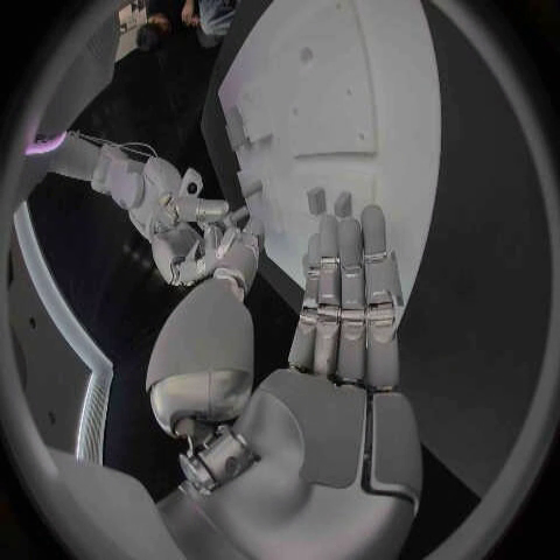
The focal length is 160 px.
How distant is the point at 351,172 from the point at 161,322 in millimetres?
1855

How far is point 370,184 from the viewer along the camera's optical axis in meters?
0.113

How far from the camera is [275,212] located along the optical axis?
0.296m

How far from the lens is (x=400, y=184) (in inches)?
3.79

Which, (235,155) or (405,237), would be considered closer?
(405,237)

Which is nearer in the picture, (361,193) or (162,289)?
(361,193)

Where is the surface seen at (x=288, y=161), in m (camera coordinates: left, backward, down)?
(-0.010, -0.197, -0.135)

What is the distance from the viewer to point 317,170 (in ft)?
0.523

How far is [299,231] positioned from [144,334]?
189.4 centimetres

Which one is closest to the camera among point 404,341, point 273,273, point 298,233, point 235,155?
point 404,341

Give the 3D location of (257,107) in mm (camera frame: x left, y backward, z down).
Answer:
(37, -177, -205)

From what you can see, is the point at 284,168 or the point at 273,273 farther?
the point at 273,273

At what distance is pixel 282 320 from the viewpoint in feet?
3.362

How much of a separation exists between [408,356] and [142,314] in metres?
1.910

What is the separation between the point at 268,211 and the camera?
1.033 feet

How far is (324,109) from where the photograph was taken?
0.108m

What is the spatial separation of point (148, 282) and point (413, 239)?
5.597ft

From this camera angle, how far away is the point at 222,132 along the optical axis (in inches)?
14.08

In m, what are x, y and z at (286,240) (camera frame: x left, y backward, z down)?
(-0.009, -0.328, -0.067)

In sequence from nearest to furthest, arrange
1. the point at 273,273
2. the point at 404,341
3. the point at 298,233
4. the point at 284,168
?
the point at 404,341
the point at 284,168
the point at 298,233
the point at 273,273

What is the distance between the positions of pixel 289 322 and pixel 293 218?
798 millimetres

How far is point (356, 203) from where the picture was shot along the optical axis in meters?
0.135

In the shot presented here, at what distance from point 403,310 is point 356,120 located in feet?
0.537
